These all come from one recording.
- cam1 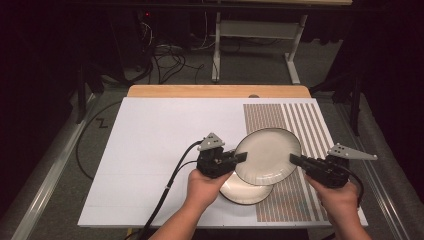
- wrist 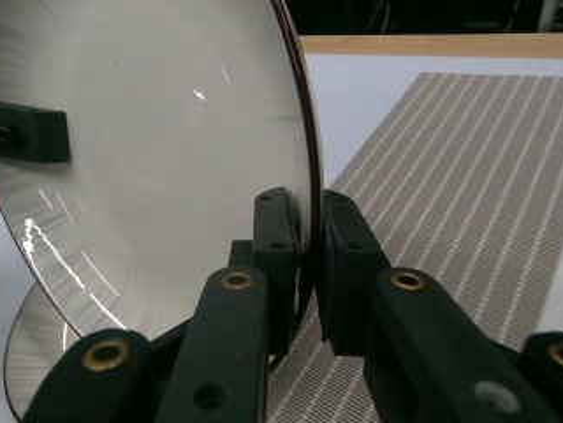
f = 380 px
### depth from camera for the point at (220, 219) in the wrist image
0.140 m.

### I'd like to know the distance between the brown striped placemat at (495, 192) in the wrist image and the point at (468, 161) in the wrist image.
0.037 m.

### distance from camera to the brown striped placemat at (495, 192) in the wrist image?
0.251 m.

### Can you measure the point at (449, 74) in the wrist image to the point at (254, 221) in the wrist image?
0.352 m.

